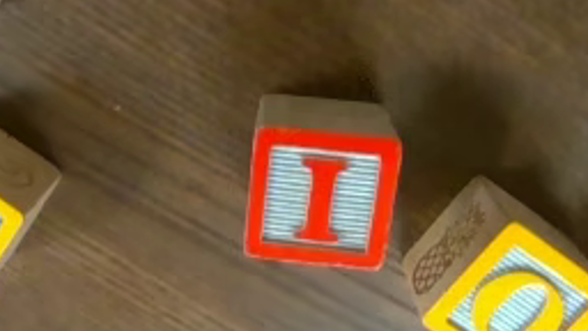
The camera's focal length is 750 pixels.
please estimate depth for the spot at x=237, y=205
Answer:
Around 189mm.
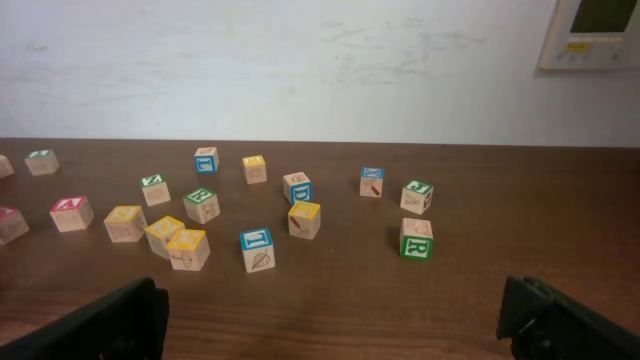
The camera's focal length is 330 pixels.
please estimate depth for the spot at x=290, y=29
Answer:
Around 539mm.
